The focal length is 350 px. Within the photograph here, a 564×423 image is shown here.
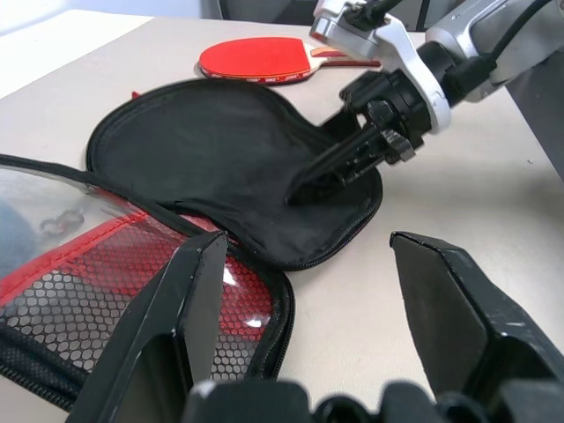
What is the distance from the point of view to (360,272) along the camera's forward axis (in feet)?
0.751

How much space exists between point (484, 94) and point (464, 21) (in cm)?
5.5

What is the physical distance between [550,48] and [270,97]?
0.255m

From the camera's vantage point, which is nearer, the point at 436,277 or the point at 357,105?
the point at 436,277

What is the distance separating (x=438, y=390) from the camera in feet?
0.248

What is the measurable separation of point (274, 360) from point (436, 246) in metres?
0.132

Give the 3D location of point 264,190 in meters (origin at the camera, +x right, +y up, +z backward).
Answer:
(-0.014, 0.018, -0.284)

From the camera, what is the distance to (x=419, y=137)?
0.243 m

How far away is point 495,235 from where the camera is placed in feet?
0.830

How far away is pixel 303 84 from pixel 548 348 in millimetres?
447

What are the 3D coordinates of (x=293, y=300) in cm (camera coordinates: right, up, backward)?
(0.7, -5.3, -20.8)

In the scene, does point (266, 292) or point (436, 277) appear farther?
point (266, 292)

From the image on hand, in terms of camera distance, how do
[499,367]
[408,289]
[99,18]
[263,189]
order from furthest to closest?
[99,18]
[263,189]
[408,289]
[499,367]

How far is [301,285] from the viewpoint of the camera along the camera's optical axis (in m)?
0.223

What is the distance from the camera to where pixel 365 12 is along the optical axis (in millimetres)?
218

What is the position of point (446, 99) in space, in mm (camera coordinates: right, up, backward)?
(109, 76, -227)

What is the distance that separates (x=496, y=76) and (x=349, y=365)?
220 mm

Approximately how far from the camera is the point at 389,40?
8.71 inches

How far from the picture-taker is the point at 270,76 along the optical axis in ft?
1.509

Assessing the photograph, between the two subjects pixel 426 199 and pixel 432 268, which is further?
pixel 426 199

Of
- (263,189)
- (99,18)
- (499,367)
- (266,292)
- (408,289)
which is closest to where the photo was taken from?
(499,367)

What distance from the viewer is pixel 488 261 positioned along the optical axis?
0.236m

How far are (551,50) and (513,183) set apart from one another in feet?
0.373
